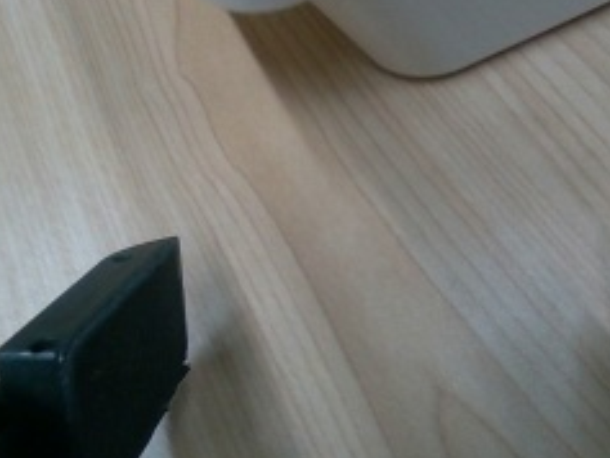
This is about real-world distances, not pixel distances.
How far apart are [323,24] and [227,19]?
2.6 centimetres

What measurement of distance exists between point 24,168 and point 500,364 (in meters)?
0.112

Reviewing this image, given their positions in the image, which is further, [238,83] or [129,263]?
[238,83]

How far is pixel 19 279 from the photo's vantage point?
119mm

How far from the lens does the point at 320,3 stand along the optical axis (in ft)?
0.351

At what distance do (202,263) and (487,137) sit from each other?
69mm

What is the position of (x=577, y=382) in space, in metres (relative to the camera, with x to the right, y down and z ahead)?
(0.049, 0.028, 0.096)

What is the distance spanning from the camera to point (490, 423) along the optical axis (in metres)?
0.094

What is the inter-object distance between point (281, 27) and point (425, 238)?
7.2 cm

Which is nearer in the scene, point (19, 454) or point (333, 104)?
point (19, 454)

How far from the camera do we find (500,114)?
127 mm

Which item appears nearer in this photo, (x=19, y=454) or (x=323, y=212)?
(x=19, y=454)

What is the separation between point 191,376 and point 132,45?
0.091 meters

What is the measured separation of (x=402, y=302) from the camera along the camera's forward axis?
4.22 inches

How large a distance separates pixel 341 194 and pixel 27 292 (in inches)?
2.65

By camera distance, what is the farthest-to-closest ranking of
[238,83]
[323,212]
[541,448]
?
1. [238,83]
2. [323,212]
3. [541,448]

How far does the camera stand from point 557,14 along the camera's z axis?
130 millimetres

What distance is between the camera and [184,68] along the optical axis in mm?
144

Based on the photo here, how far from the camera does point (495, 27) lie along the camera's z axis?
0.405 ft

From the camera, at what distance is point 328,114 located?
132 mm

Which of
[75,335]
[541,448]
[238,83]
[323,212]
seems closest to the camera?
[75,335]

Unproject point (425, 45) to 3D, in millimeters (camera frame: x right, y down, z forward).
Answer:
(26, -39, 119)

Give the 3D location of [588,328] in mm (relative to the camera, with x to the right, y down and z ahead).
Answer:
(53, 19, 101)
